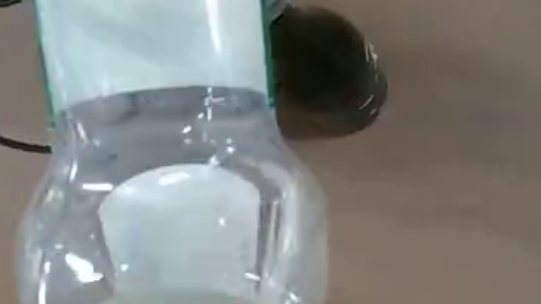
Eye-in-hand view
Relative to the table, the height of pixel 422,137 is 0.0 cm.
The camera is 56.2 cm above the table.
